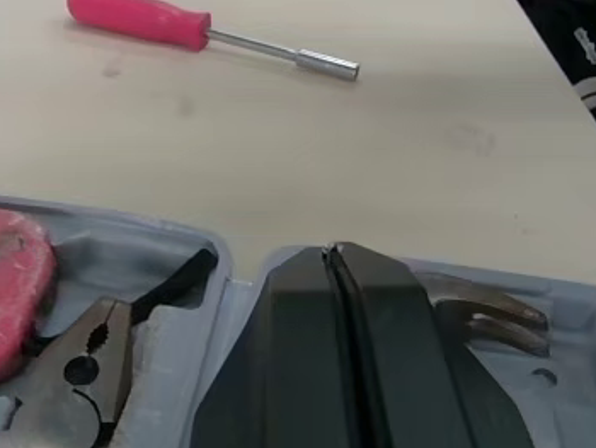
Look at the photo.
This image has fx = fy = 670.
Operator: Tell me how far it is between point column 106, row 344 and the pink screwdriver at column 135, row 16.
Robot: 244 mm.
Operator: hey which is further back, point column 68, row 329 or the pink screwdriver at column 135, row 16
Robot: The pink screwdriver at column 135, row 16.
Operator: Give the depth of point column 320, row 79 relative to the camera.
Robot: 342 mm.
Operator: Measure how much further back point column 123, row 258 is relative to point column 309, row 361.
Robot: 154 mm.
Operator: Which sits further from the lens, point column 106, row 344 or point column 286, row 280?
Robot: Point column 106, row 344.
Operator: How far apart are point column 286, row 280 and point column 68, row 329 in real space, point to point?
Robot: 126 mm.
Operator: Could you estimate how far point column 515, row 21 is from the camera?
Robot: 407 mm.
Operator: Measure how far point column 123, row 258 and point column 320, row 79 are from each other.
Robot: 164 mm.
